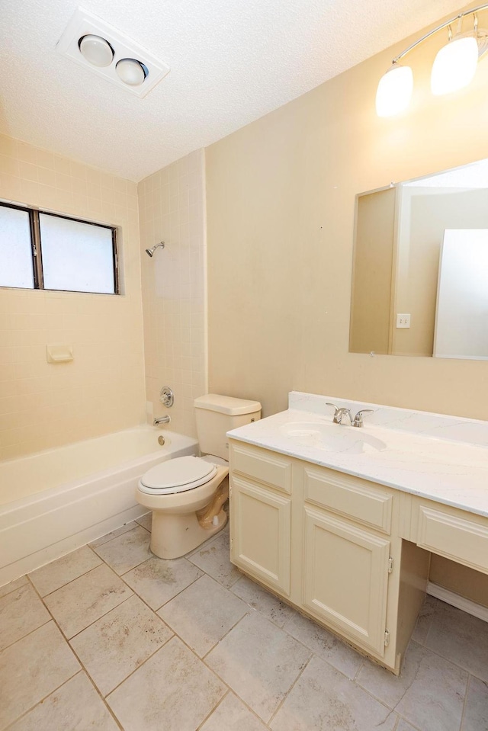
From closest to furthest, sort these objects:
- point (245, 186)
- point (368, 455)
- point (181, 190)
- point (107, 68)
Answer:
point (368, 455) → point (107, 68) → point (245, 186) → point (181, 190)

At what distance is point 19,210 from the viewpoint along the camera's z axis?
6.93 ft

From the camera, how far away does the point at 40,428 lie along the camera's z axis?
2232 mm

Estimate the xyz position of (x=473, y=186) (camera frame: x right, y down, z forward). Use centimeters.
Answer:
(87, -68, 118)

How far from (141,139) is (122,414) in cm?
203

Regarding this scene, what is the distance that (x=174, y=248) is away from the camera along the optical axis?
2.38 metres

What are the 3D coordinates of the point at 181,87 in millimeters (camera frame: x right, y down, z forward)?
(-315, -1394, 1565)

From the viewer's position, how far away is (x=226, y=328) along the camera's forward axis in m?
2.10

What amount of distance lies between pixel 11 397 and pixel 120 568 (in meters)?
1.32

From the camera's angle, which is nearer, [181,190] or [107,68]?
[107,68]

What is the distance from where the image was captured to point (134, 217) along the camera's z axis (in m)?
2.64

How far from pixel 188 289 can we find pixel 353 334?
1287 mm

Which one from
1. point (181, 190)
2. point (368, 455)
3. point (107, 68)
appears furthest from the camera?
point (181, 190)

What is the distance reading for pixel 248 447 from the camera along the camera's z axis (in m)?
1.37

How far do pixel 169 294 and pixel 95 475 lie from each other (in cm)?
139

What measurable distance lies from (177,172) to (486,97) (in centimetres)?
184

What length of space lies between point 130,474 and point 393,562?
5.16ft

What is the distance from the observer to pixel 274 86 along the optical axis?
1.57 meters

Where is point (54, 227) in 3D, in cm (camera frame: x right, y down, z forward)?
(-139, -101, 229)

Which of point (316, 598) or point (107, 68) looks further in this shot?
point (107, 68)

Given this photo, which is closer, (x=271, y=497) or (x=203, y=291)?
(x=271, y=497)

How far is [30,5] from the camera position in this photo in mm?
1157

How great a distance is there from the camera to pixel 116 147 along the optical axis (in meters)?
2.09
